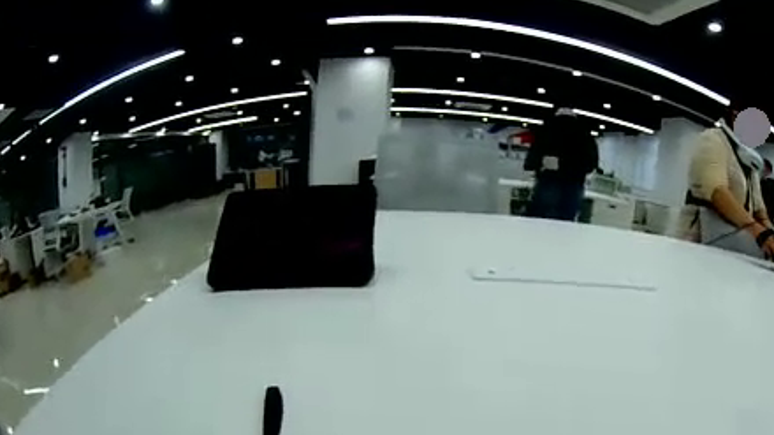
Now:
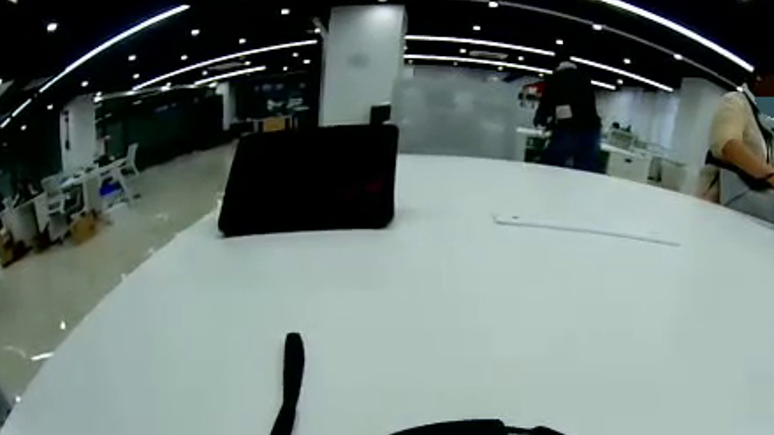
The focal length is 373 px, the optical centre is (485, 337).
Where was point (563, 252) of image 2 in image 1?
[538, 304]
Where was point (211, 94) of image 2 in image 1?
[205, 142]
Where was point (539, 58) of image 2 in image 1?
[522, 108]
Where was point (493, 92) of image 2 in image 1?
[477, 144]
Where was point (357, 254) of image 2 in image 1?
[338, 311]
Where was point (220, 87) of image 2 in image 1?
[213, 135]
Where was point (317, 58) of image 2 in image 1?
[307, 110]
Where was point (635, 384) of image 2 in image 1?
[603, 430]
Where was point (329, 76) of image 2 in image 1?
[319, 128]
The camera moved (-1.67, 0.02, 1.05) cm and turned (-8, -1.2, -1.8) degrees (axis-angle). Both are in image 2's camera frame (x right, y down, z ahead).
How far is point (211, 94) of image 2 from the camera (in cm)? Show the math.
In image 1: (205, 142)
Lens distortion: too large to triangulate
Depth by eye ~ 346.2 cm
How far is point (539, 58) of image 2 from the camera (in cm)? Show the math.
In image 1: (522, 108)
Lens distortion: too large to triangulate
Depth by eye ~ 464.2 cm
